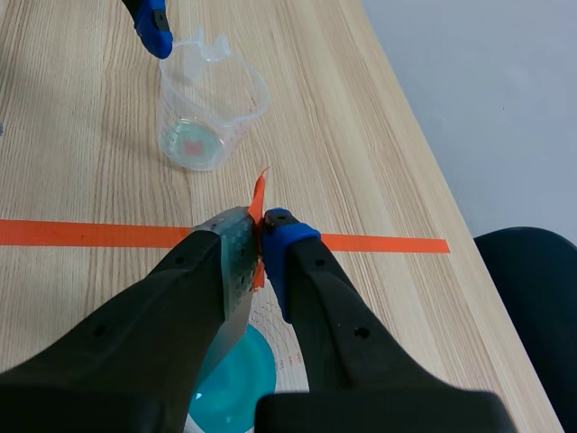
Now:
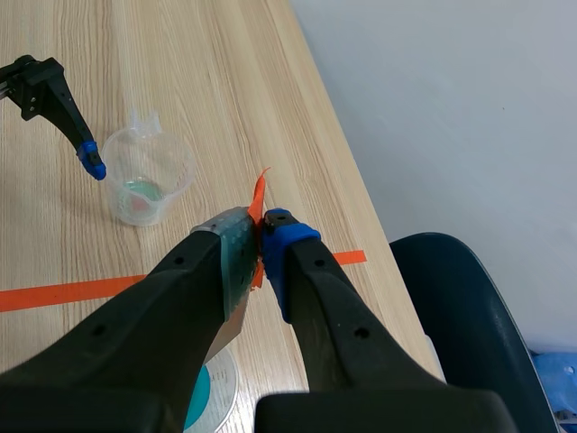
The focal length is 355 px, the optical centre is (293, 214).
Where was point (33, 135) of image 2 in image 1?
[78, 58]
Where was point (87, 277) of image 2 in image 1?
[123, 220]
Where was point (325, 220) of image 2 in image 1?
[401, 200]
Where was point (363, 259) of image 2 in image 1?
[446, 249]
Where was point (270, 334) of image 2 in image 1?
hidden
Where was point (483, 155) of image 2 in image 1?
[557, 163]
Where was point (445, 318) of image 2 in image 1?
[548, 332]
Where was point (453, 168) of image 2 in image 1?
[518, 177]
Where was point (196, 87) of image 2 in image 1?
[259, 44]
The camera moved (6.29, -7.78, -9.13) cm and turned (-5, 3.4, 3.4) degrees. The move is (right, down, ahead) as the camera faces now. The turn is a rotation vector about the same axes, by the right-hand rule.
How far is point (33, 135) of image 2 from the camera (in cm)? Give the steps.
In image 1: (78, 58)
Lens distortion: small
Without the rotation = (78, 58) rotated by (5, -3.4, -3.4) degrees = (27, 27)
Parallax in y = 27 - 135 = -108 px
Pixels from centre = 27 - 214 = -187 px
Depth = (focal length * move down - pixels from centre * move ahead) / parallax = (355 * (-7.78) - (-187) * (-9.13)) / (-108) = (-2761.9 - 1707.31) / (-108) = -4469.21 / (-108) = 41.4 cm
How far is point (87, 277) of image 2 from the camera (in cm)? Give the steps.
In image 1: (123, 220)
Lens distortion: small
Without the rotation = (123, 220) rotated by (5, -3.4, -3.4) degrees = (96, 200)
Parallax in y = 200 - 277 = -77 px
Pixels from centre = 200 - 214 = -14 px
Depth = (focal length * move down - pixels from centre * move ahead) / parallax = (355 * (-7.78) - (-14) * (-9.13)) / (-77) = (-2761.9 - 127.82) / (-77) = -2889.72 / (-77) = 37.5 cm
